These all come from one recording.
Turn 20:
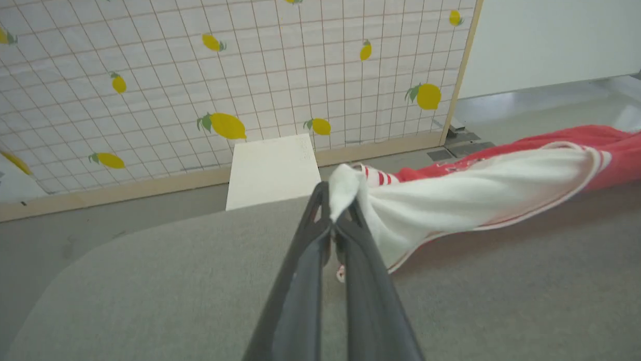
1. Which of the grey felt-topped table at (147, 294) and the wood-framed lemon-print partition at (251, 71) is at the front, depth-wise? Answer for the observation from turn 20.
the grey felt-topped table
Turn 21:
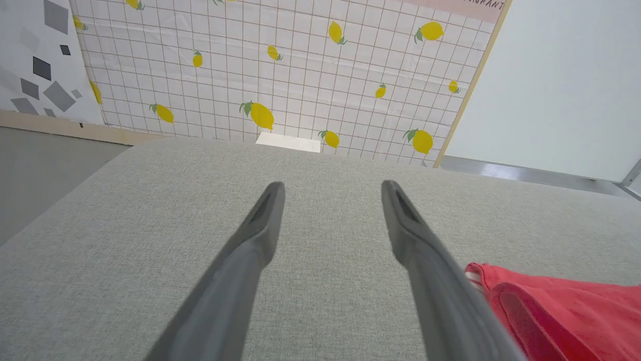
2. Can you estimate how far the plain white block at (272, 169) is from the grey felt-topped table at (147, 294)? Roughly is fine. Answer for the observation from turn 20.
18 in
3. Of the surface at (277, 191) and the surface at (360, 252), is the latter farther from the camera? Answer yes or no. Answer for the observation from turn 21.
yes
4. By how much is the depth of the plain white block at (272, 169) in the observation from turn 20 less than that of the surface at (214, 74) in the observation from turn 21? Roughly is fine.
6 in
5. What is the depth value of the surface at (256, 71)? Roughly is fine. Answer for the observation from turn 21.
31 in
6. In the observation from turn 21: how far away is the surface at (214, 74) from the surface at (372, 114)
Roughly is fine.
21 in
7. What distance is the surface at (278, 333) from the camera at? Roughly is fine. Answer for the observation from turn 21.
7 in
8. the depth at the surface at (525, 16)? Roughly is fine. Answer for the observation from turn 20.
31 in
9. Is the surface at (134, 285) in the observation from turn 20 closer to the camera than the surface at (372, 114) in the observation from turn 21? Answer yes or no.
yes
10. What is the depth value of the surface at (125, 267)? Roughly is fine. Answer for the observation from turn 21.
8 in
